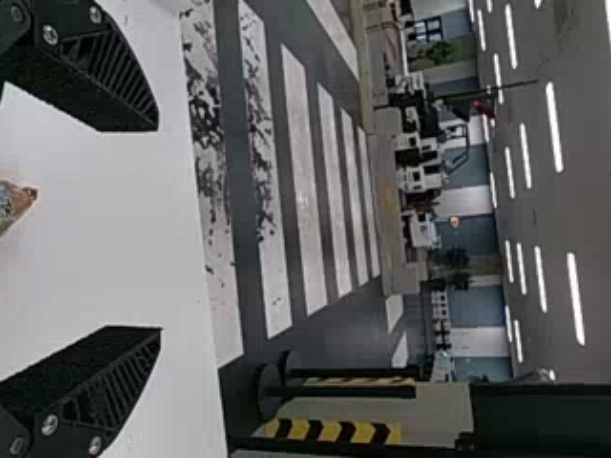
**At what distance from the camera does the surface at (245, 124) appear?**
263.7 cm.

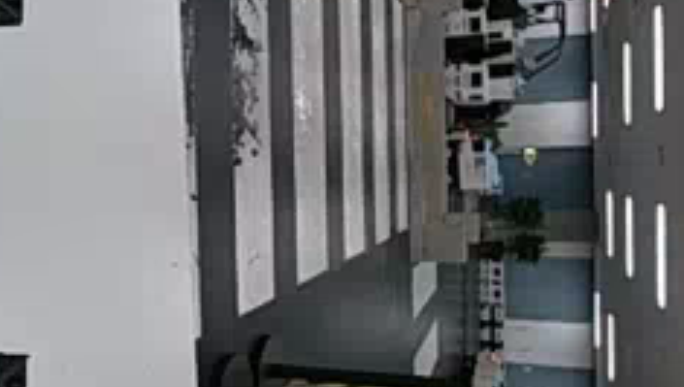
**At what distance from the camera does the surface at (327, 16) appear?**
387.1 cm.

